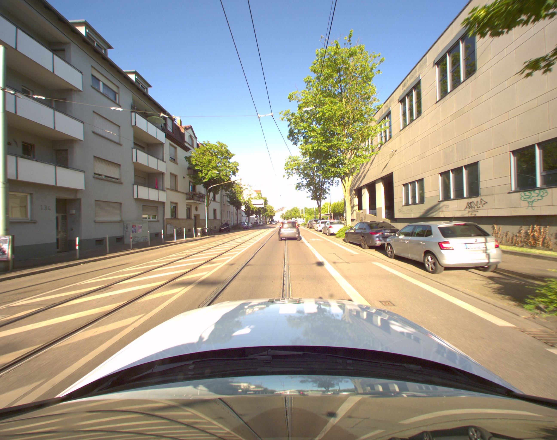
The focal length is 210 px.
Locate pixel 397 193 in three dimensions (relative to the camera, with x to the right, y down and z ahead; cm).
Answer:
(947, -208, 1721)

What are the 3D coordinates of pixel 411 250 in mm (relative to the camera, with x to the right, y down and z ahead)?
(4359, 1057, 7047)

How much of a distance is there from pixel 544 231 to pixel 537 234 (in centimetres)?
28

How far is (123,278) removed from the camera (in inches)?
234

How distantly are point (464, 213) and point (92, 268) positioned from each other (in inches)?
673

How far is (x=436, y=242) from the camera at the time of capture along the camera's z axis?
19.3 ft

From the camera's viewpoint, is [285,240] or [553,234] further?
[285,240]

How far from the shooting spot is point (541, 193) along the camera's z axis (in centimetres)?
751

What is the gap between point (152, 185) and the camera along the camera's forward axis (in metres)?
20.2

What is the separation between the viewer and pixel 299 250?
10414 mm

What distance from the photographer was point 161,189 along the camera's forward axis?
20412 millimetres

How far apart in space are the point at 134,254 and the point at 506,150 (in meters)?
18.6

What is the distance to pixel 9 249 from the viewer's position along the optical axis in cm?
737

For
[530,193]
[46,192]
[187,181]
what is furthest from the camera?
[187,181]

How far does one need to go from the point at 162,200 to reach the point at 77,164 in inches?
309

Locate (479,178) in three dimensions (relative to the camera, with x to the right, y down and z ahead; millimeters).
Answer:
(9322, -1888, 9854)

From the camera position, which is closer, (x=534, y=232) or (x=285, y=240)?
(x=534, y=232)

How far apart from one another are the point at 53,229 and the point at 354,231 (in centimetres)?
1626

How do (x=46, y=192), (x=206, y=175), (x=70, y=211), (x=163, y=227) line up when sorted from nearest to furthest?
(x=46, y=192)
(x=70, y=211)
(x=163, y=227)
(x=206, y=175)

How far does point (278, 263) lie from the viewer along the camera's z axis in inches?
289

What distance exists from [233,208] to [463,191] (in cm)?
4313

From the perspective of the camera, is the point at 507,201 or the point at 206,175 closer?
the point at 507,201

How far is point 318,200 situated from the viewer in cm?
3173
